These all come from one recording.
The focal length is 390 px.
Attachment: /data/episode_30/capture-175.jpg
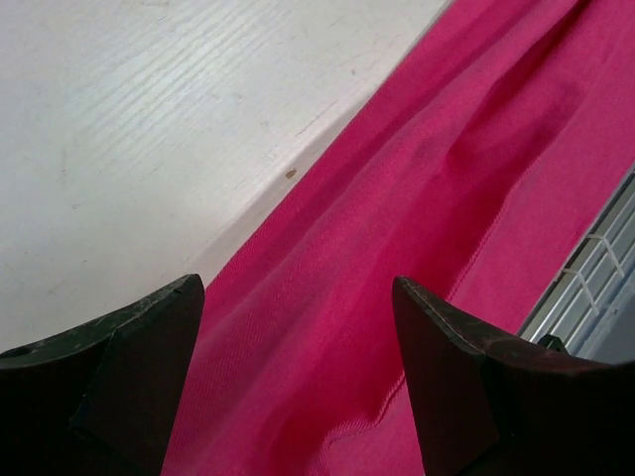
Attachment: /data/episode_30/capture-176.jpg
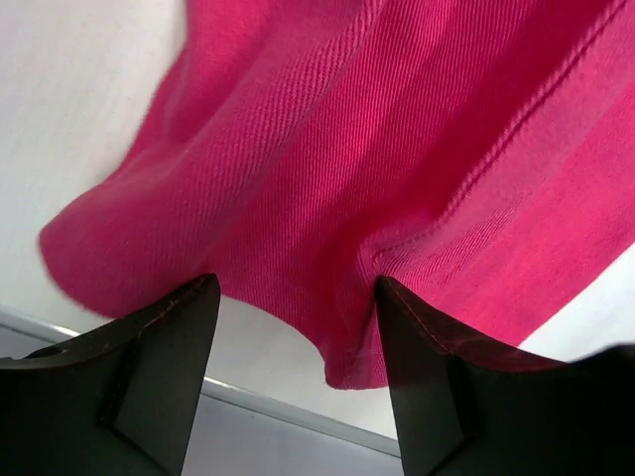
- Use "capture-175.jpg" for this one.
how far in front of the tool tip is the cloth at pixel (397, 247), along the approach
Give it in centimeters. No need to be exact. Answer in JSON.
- {"value_cm": 7}
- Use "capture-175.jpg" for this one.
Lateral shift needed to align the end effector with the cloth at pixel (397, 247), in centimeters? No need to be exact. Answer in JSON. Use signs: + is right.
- {"right_cm": 6}
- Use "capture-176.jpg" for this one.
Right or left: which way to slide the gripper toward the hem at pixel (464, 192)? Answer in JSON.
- {"value": "right"}
